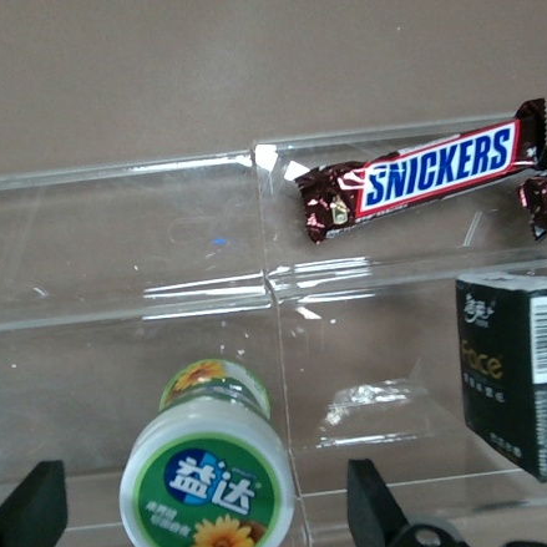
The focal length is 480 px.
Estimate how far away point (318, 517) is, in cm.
32.3
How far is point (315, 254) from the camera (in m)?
0.31
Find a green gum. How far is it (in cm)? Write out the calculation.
Position in the image: (207, 494)
Edge pixels: (119, 492), (285, 454)
Size in the image = √((285 - 119)² + (492 - 454)²) = 170 px
Physical size ≈ 5.2 cm
Depth = focal length × physical size / size in the image = 480 × 5.2 / 170 = 14.7 cm
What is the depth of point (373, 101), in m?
0.30
